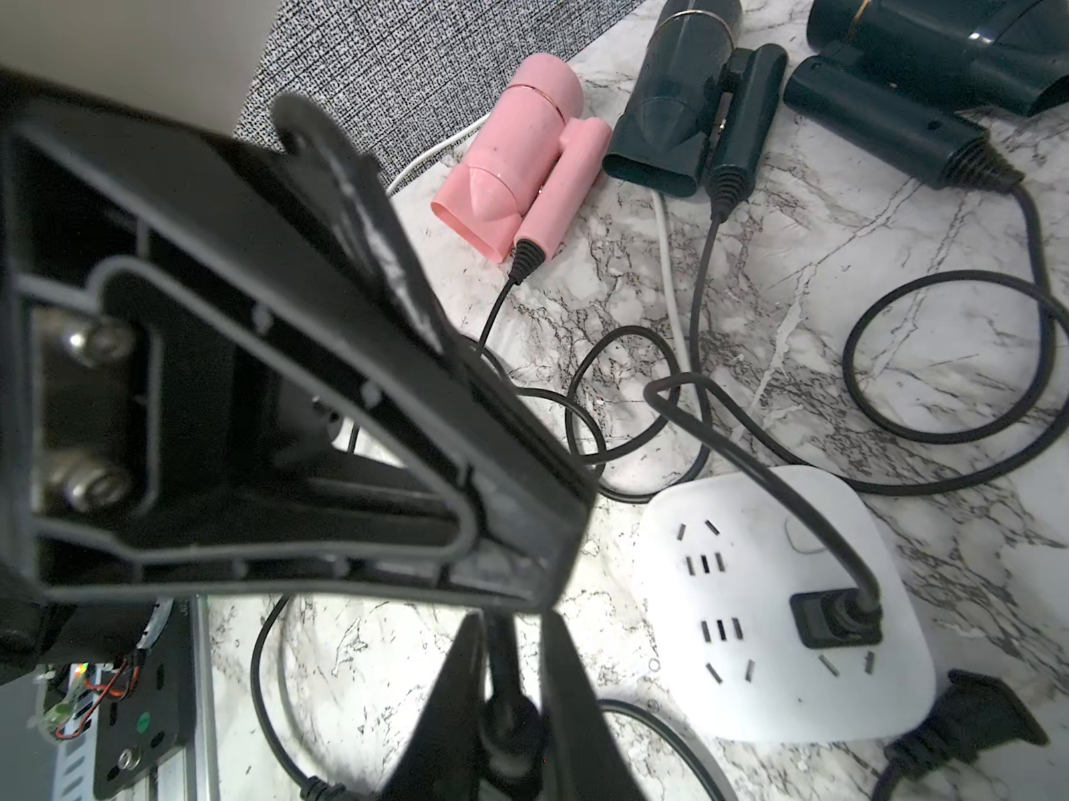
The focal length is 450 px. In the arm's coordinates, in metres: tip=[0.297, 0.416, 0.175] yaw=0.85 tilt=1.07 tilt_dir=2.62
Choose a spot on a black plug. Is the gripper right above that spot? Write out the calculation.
Black plug: pixel (979, 715)
Spot straight below the gripper: (625, 677)
Gap right in the picture ≈ 0.126 m
Gap up in the picture ≈ -0.012 m
Picture right, in the arm's axes = (cos(yaw), sin(yaw)) = (cos(0.85), sin(0.85)) = (0.660, 0.751)
Picture up, in the arm's axes = (-sin(yaw), cos(yaw)) = (-0.751, 0.660)
Move = gap right × picture right + gap up × picture up = 0.126 × (0.660, 0.751) + (-0.012) × (-0.751, 0.660) = (0.092, 0.087) m
Target = tip + move = (0.297, 0.416) + (0.092, 0.087) = (0.389, 0.503) m
Distance to move = √(0.092² + 0.087²) = 0.127 m
Lined up (within 0.02 m)? 0.127 ≥ 0.02, so no
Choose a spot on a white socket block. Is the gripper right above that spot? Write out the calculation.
White socket block: pixel (729, 555)
Spot straight below the gripper: (625, 677)
Gap right in the picture ≈ 0.057 m
Gap up in the picture ≈ 0.043 m
Picture right, in the arm's axes = (cos(yaw), sin(yaw)) = (cos(0.85), sin(0.85)) = (0.660, 0.751)
Picture up, in the arm's axes = (-sin(yaw), cos(yaw)) = (-0.751, 0.660)
Move = gap right × picture right + gap up × picture up = 0.057 × (0.660, 0.751) + 0.043 × (-0.751, 0.660) = (0.005, 0.071) m
Target = tip + move = (0.297, 0.416) + (0.005, 0.071) = (0.302, 0.487) m
Distance to move = √(0.005² + 0.071²) = 0.071 m
Lined up (within 0.02 m)? 0.071 ≥ 0.02, so no
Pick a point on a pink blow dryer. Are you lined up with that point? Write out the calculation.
Pink blow dryer: pixel (512, 195)
Spot straight below the gripper: (625, 677)
Gap right in the picture ≈ -0.044 m
Gap up in the picture ≈ 0.305 m
Picture right, in the arm's axes = (cos(yaw), sin(yaw)) = (cos(0.85), sin(0.85)) = (0.660, 0.751)
Picture up, in the arm's axes = (-sin(yaw), cos(yaw)) = (-0.751, 0.660)
Move = gap right × picture right + gap up × picture up = -0.044 × (0.660, 0.751) + 0.305 × (-0.751, 0.660) = (-0.258, 0.168) m
Target = tip + move = (0.297, 0.416) + (-0.258, 0.168) = (0.039, 0.584) m
Distance to move = √((-0.258)² + 0.168²) = 0.308 m
Lined up (within 0.02 m)? 0.308 ≥ 0.02, so no
